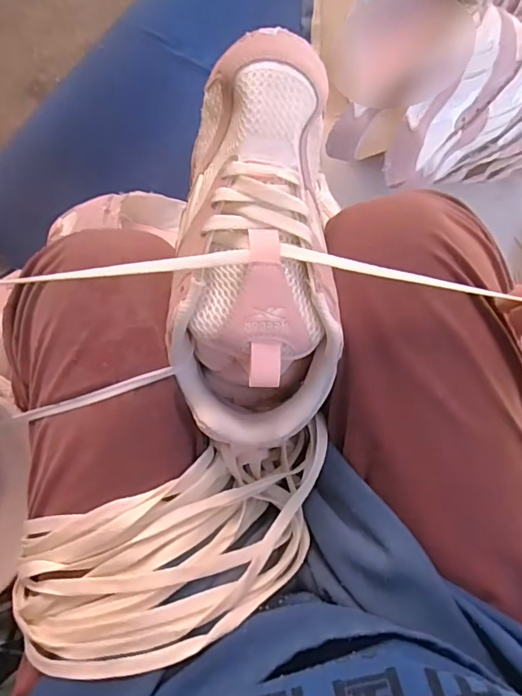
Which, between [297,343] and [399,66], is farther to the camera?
[399,66]

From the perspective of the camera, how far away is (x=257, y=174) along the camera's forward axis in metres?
0.26

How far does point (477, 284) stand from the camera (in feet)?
0.93

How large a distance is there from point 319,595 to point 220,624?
69 millimetres

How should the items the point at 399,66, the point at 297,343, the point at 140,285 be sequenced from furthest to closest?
1. the point at 399,66
2. the point at 140,285
3. the point at 297,343

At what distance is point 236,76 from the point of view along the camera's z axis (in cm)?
26.7

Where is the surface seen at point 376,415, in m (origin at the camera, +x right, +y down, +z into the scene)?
(0.065, 0.038, 0.283)

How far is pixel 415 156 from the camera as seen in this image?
544 mm

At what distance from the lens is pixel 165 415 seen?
288 millimetres

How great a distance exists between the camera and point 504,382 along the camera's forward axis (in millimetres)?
282

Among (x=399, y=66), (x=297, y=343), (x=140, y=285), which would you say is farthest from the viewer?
(x=399, y=66)

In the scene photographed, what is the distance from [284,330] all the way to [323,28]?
63.5 cm

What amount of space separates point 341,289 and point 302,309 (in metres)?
0.04

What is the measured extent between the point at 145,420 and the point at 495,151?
1.759 feet

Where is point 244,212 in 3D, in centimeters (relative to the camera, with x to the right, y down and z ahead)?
(-0.9, -7.0, 26.0)

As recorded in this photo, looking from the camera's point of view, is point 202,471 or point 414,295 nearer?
point 414,295

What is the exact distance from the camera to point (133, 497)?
27.7cm

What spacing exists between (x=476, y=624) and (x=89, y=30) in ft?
2.75

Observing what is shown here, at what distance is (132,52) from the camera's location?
2.147ft

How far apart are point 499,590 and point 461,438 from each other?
84 mm

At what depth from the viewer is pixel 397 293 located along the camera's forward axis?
0.27m

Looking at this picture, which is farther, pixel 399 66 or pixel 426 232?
pixel 399 66

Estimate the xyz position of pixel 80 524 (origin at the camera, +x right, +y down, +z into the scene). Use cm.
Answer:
(-9.8, 9.6, 27.4)
